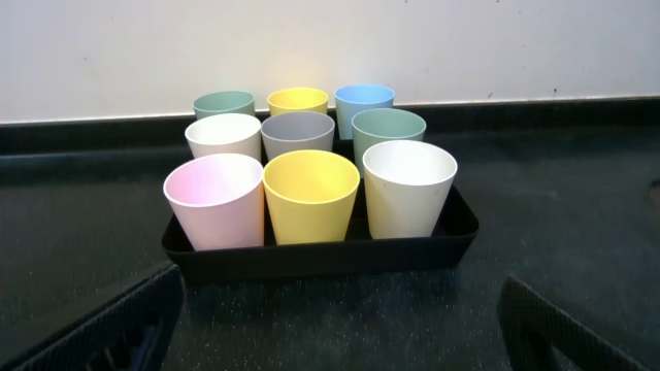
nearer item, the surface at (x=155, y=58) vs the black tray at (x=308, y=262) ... The black tray at (x=308, y=262).
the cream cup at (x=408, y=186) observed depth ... 10 inches.
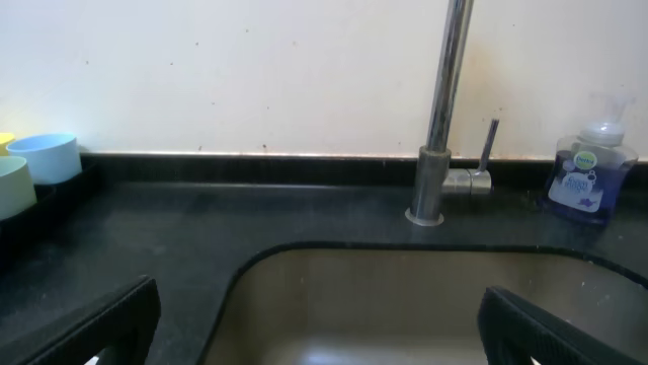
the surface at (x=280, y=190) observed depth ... 20 inches.
